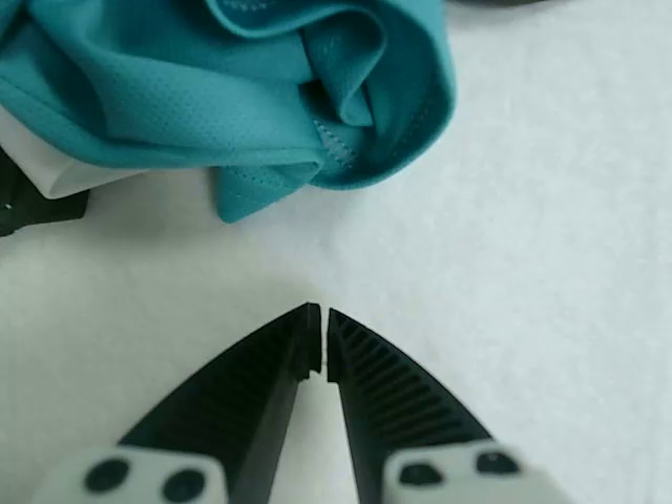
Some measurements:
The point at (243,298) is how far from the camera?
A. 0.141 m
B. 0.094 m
A.
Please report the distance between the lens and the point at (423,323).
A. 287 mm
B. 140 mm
B.
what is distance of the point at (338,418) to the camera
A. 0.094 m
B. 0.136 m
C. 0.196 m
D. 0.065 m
B.
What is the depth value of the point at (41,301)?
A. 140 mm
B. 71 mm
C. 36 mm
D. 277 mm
A.
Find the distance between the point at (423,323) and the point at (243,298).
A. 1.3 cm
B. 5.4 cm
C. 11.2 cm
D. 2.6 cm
B.
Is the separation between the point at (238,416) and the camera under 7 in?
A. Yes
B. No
A.
